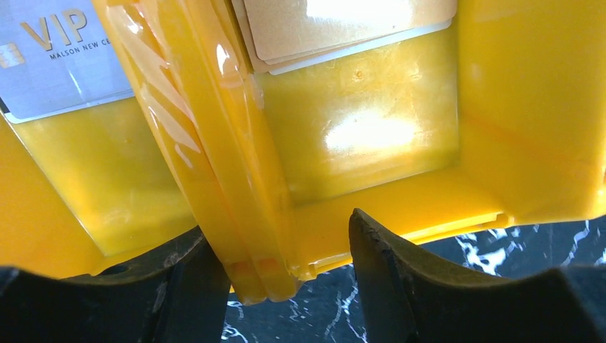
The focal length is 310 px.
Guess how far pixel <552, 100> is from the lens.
122 mm
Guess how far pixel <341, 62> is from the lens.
155 mm
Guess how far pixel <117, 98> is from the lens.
152 mm
